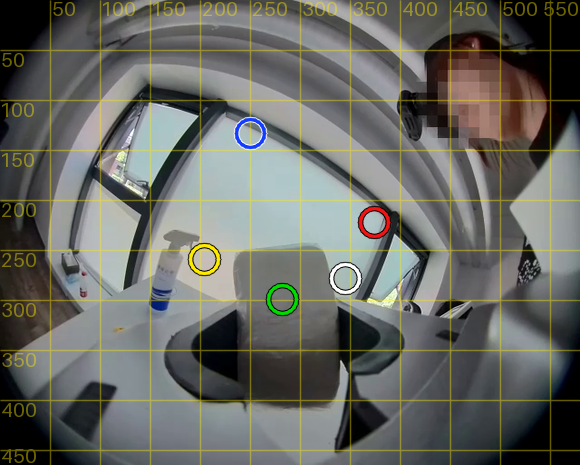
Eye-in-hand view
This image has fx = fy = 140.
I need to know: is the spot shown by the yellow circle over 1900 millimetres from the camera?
nope
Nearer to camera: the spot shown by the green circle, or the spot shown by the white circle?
the spot shown by the green circle
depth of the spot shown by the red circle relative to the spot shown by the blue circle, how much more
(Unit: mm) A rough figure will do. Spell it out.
two hundred forty-one millimetres
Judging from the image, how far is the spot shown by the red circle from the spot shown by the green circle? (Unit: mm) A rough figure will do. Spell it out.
one thousand two hundred ninety millimetres
